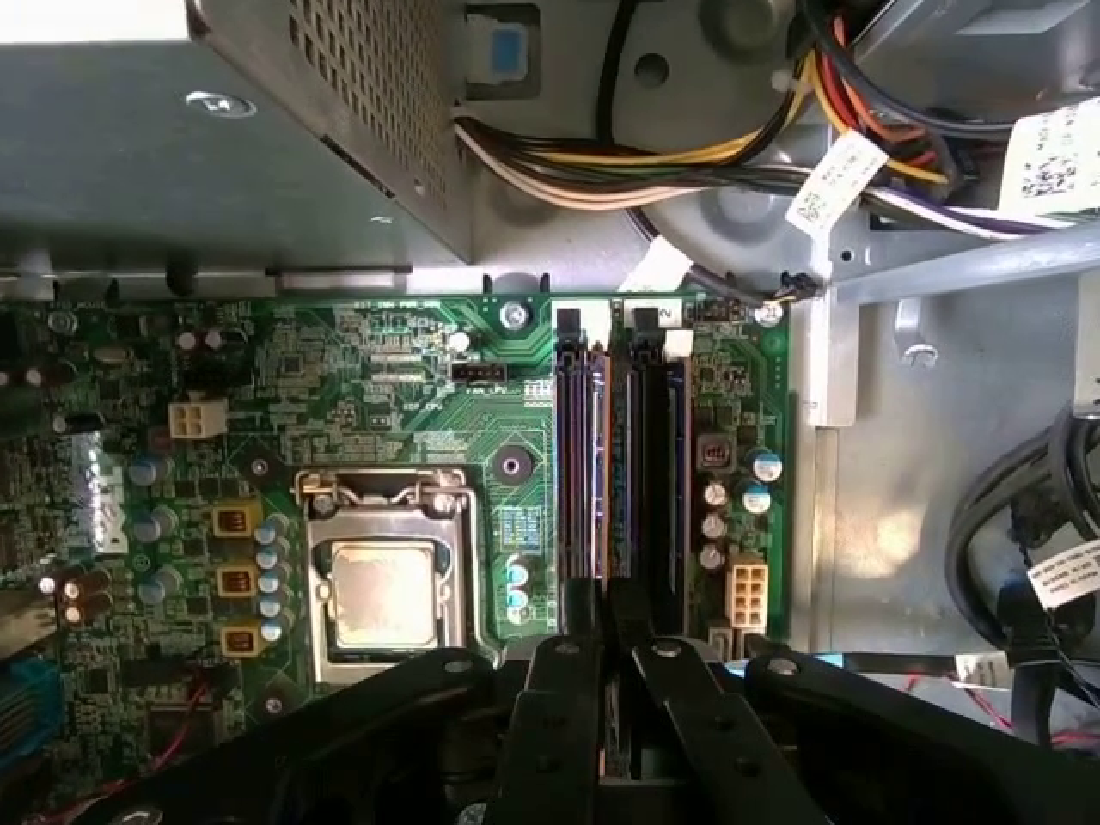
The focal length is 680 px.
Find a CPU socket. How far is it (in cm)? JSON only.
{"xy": [391, 533], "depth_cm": 19.9}
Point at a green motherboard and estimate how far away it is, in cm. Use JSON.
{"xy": [265, 499], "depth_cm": 20.2}
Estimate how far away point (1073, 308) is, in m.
0.209
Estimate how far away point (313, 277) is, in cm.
19.8
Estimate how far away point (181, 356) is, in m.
0.198
